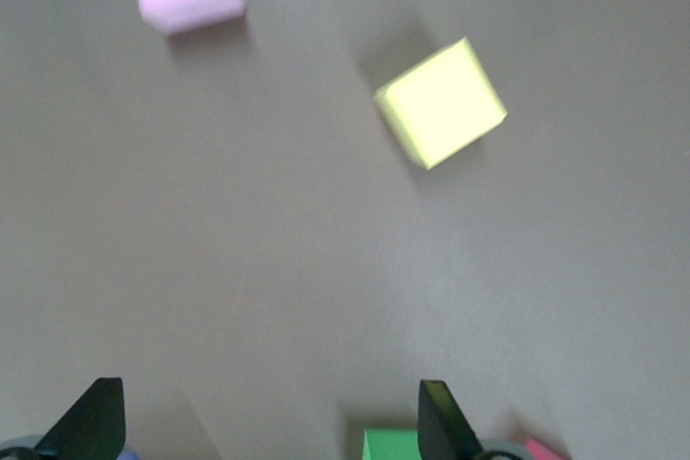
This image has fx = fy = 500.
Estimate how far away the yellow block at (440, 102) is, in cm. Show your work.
Real size ≈ 6.3 cm
Opposite edges: (417, 65), (466, 144)
Size in the image = sqrt((466 - 417)^2 + (144 - 65)^2) = 93 px
Distance from the camera = focal length * real size / size in the image = 500 * 6.3 / 93 = 33.9 cm
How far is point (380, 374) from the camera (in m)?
0.444
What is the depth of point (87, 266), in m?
0.428
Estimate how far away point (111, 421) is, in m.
0.142
